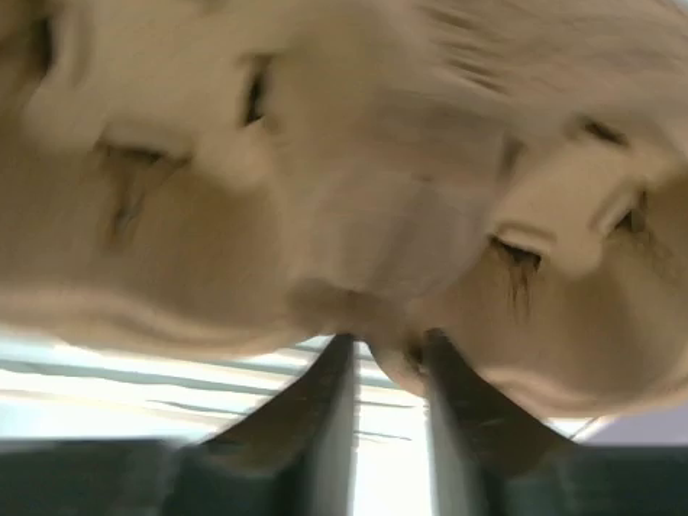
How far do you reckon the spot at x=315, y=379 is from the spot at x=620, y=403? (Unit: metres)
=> Approximately 0.09 metres.
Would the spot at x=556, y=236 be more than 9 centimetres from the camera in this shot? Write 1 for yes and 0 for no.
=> 1
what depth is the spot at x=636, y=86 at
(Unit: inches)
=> Approximately 4 inches.
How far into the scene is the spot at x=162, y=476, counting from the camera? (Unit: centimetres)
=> Approximately 3 centimetres.
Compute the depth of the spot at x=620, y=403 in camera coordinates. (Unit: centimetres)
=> Approximately 14 centimetres.
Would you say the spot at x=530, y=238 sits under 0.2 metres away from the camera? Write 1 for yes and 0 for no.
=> 1
